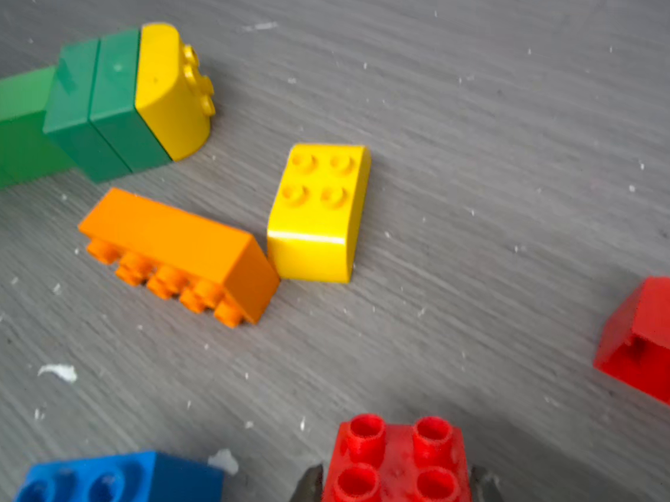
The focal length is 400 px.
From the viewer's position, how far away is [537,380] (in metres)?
0.123

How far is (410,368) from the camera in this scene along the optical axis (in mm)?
135

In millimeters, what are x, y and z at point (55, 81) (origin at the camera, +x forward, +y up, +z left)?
(208, 73, 126)

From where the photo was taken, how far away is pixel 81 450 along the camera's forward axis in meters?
0.147

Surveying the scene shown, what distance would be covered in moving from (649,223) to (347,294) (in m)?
0.126

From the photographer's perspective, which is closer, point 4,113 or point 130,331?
point 130,331

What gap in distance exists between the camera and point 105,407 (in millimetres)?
154

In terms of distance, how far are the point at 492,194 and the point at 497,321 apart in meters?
0.056

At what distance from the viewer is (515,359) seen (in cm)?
12.8

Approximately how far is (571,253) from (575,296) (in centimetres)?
1.8

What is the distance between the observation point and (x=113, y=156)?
0.671 ft

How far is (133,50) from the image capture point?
0.212 metres

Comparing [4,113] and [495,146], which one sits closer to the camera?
[495,146]

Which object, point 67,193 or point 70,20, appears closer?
point 67,193

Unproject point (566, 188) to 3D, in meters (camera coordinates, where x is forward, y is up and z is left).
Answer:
(0.160, 0.026, -0.102)

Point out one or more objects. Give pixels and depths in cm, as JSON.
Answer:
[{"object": "small red brick", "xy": [396, 491], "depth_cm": 7.4}]

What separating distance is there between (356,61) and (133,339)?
0.176m

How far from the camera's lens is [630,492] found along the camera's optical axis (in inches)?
4.00
